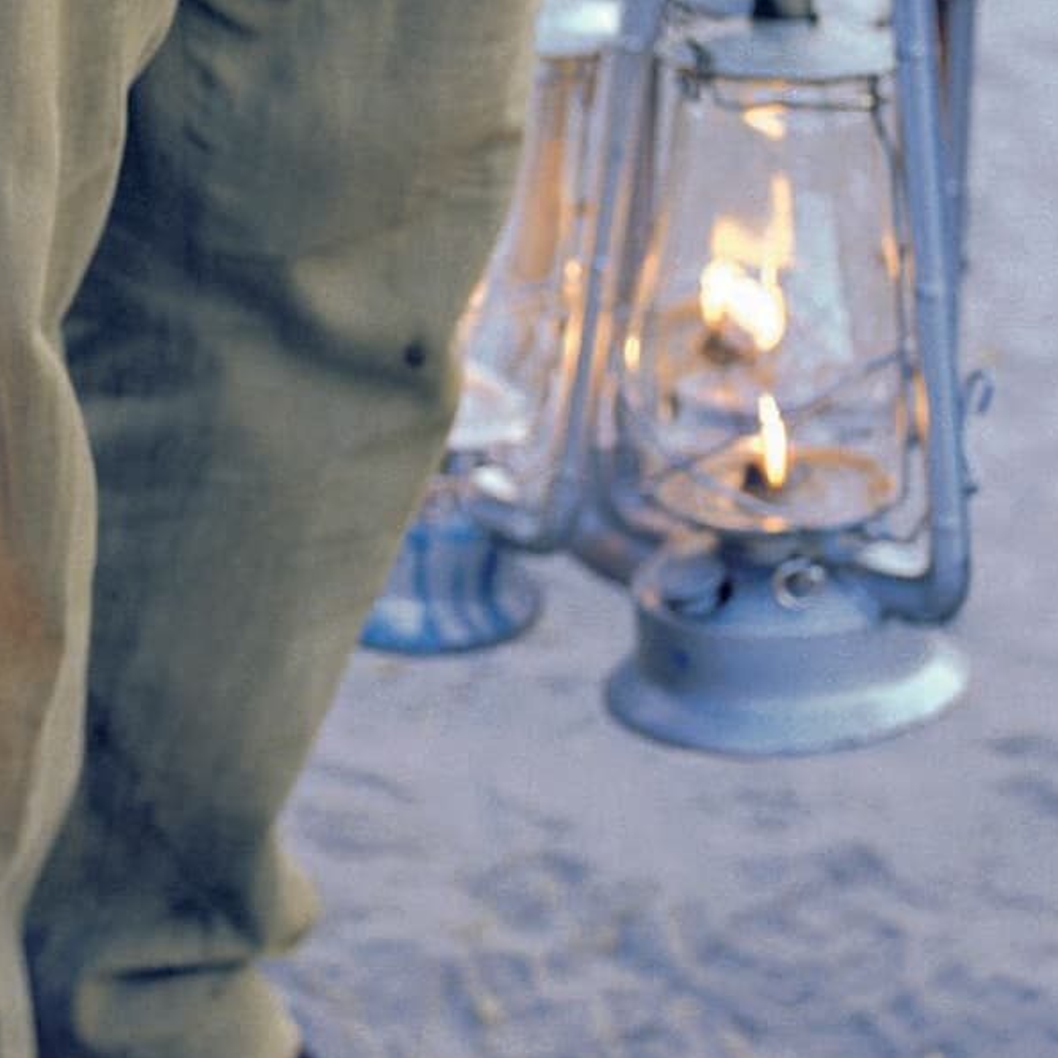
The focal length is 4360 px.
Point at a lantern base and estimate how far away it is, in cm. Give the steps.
Pixel: (772, 658)
Edge pixels: (640, 643), (964, 679)
Span in the image = sqrt((964 - 640)^2 + (679 - 643)^2) = 326 px
True span ≈ 12.9 cm
Distance = focal length * true span / span in the image = 4360 * 12.9 / 326 = 172.5 cm
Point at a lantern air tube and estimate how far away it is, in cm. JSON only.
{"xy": [622, 122], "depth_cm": 167.0}
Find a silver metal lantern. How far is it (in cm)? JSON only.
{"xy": [795, 341], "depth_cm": 171.4}
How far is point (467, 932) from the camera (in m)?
1.808
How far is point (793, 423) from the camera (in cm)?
171.9
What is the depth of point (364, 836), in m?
1.877
